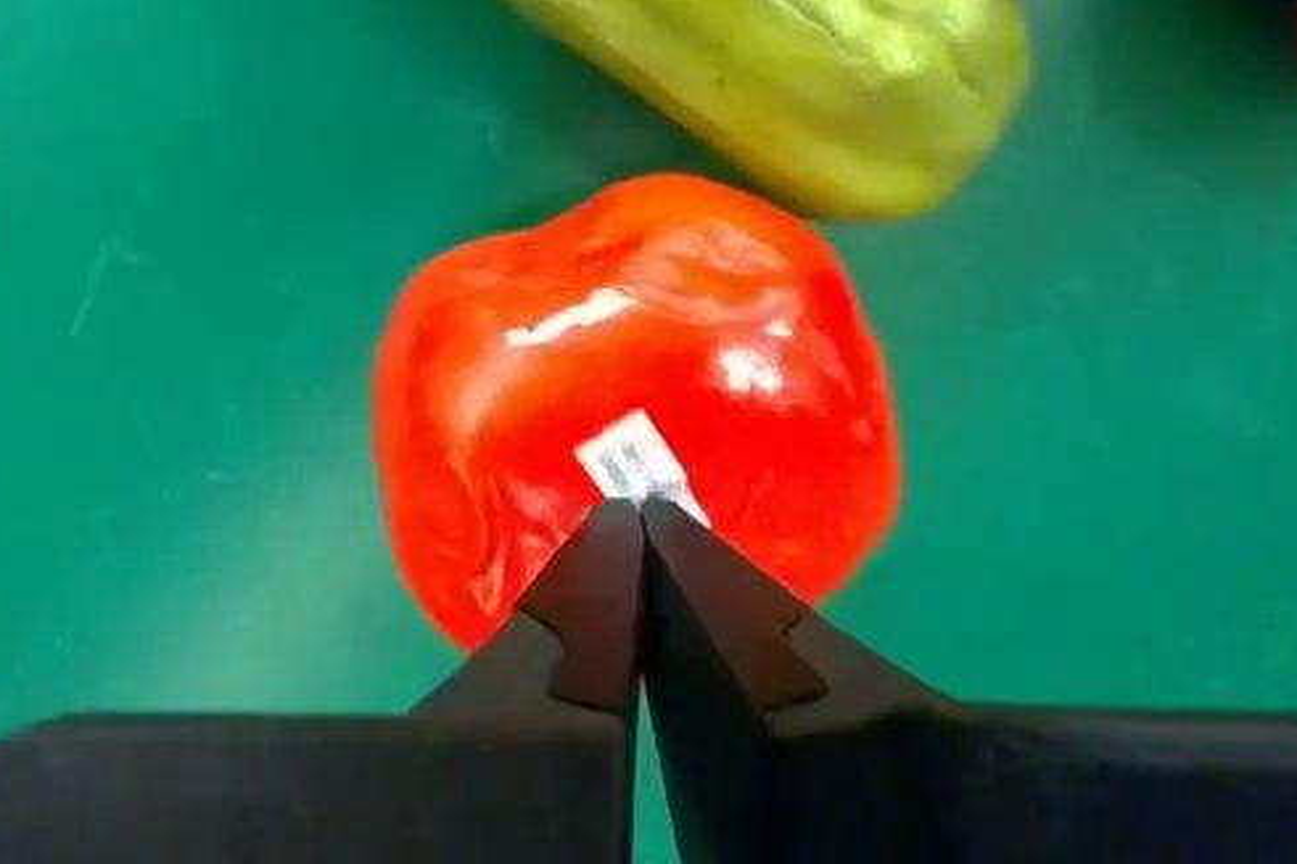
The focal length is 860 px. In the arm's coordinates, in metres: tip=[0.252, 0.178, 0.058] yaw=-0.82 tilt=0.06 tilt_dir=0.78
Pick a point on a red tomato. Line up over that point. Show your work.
Red tomato: at (627, 350)
Spot straight below the gripper: (617, 394)
Offset right in the image ≈ -0.001 m
Offset up in the image ≈ 0.022 m
Image right, in the arm's axes = (cos(yaw), sin(yaw)) = (cos(-0.82), sin(-0.82)) = (0.682, -0.731)
Image up, in the arm's axes = (-sin(yaw), cos(yaw)) = (0.731, 0.682)
Move = offset right · image right + offset up · image up = -0.001 · (0.682, -0.731) + 0.022 · (0.731, 0.682) = (0.015, 0.016) m
Goal = tip + move = (0.252, 0.178) + (0.015, 0.016) = (0.267, 0.194) m
Distance to move = √(0.015² + 0.016²) = 0.022 m
Lined up before the move (within 0.02 m)? 0.022 ≥ 0.02, so no
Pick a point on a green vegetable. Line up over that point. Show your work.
Green vegetable: at (772, 33)
Spot straight below the gripper: (617, 394)
Offset right in the image ≈ 0.016 m
Offset up in the image ≈ 0.063 m
Image right, in the arm's axes = (cos(yaw), sin(yaw)) = (cos(-0.82), sin(-0.82)) = (0.682, -0.731)
Image up, in the arm's axes = (-sin(yaw), cos(yaw)) = (0.731, 0.682)
Move = offset right · image right + offset up · image up = 0.016 · (0.682, -0.731) + 0.063 · (0.731, 0.682) = (0.057, 0.031) m
Goal = tip + move = (0.252, 0.178) + (0.057, 0.031) = (0.309, 0.209) m
Distance to move = √(0.057² + 0.031²) = 0.065 m
Lined up before the move (within 0.02 m)? 0.065 ≥ 0.02, so no
